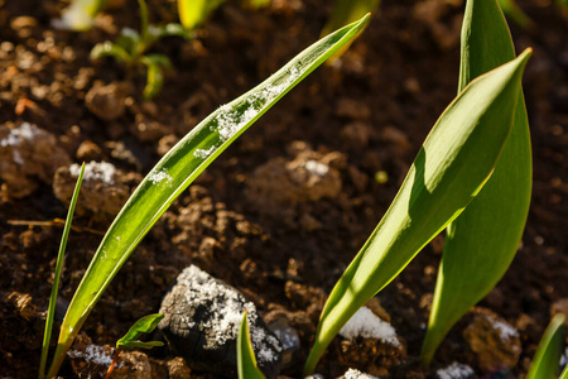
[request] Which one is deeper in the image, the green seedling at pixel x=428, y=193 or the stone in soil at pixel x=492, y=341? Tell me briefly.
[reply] The stone in soil is farther.
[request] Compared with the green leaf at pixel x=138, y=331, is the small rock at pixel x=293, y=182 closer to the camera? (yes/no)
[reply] no
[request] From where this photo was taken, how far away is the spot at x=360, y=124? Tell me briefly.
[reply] 41.8 cm from the camera.
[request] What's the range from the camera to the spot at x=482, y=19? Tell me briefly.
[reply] Close to 26.6 cm.
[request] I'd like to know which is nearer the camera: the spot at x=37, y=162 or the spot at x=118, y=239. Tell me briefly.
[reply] The spot at x=118, y=239 is the nearer one.
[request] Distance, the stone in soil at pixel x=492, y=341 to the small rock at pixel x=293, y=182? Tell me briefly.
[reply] Looks like 10.7 cm.
